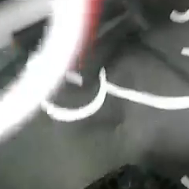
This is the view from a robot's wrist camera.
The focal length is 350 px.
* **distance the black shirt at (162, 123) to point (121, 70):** 1 in.
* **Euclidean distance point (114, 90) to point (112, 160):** 1 in.
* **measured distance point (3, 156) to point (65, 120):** 1 in.
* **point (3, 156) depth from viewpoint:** 5 in.
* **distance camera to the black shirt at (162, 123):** 5 in.
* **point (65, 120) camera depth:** 5 in.
